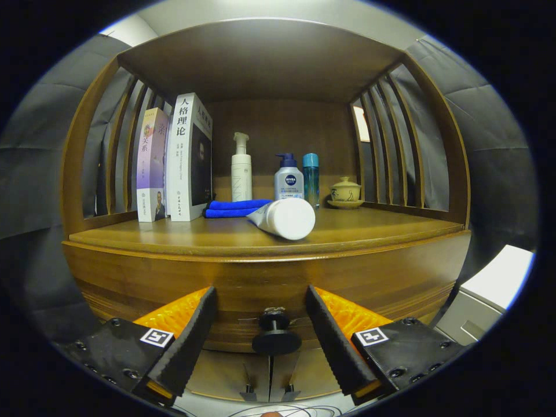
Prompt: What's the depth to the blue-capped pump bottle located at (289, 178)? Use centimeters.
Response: 39.0

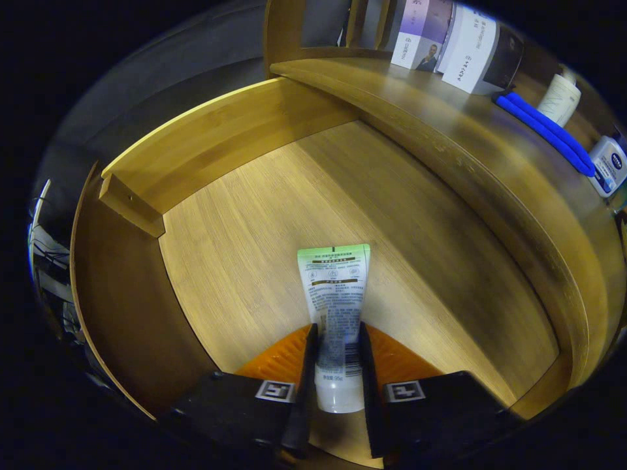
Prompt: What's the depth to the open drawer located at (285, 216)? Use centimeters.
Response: 18.4

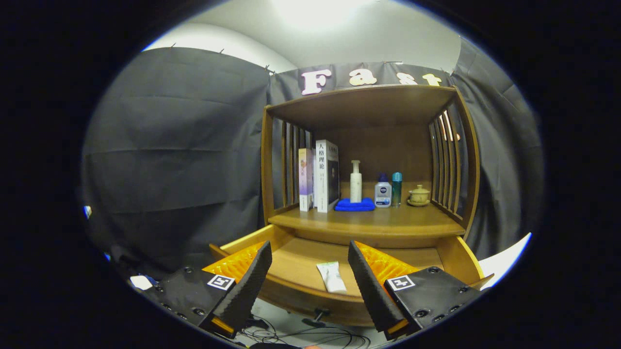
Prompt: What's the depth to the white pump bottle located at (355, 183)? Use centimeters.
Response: 57.6

